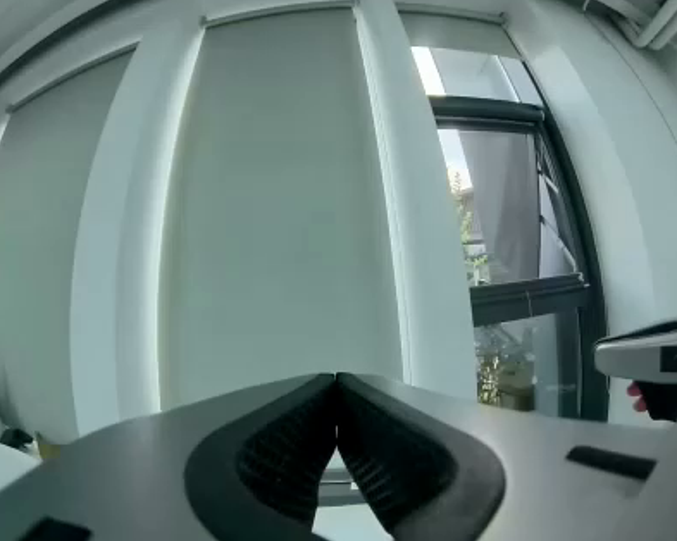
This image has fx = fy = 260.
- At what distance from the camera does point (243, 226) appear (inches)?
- Roughly 31.3 inches.
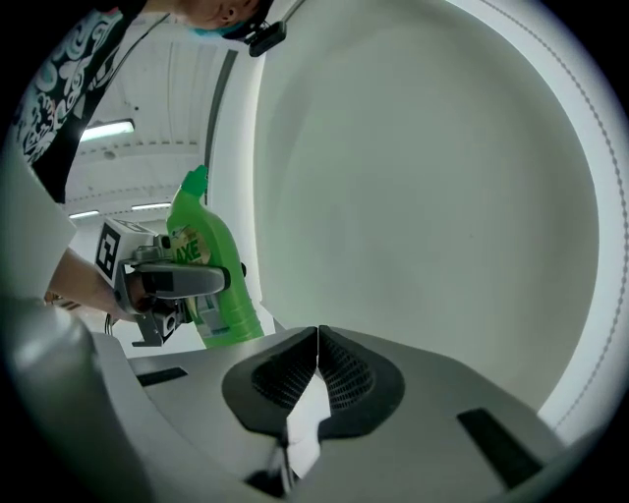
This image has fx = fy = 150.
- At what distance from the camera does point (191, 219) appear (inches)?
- Roughly 5.3 inches.
